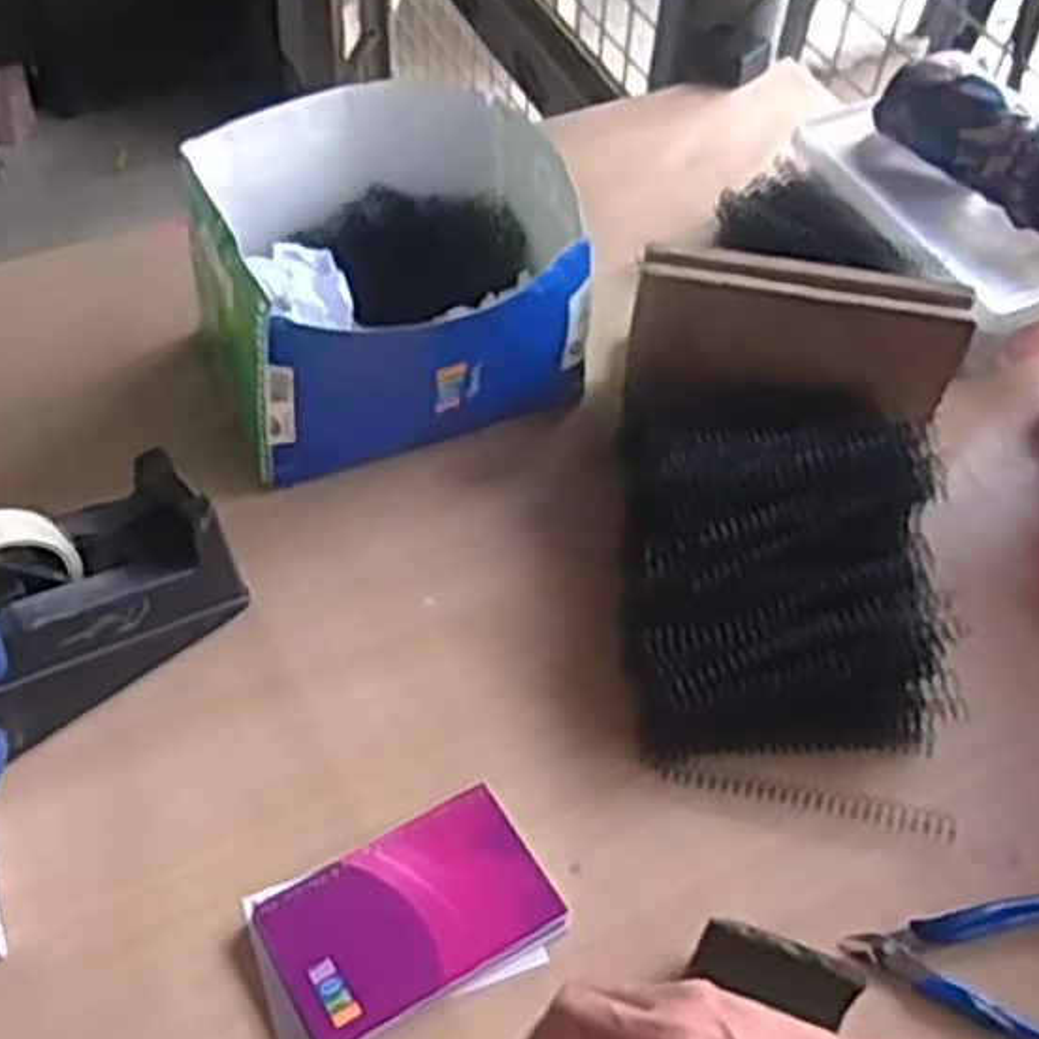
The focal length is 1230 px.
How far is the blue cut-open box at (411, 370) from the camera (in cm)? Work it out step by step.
Edge pixels: (201, 324), (585, 212)
True size ≈ 25.2 cm
Size in pixels = √((585 − 201)² + (324 − 212)²) = 400 px
Distance = focal length × true size / size in pixels = 1230 × 25.2 / 400 = 77.5 cm
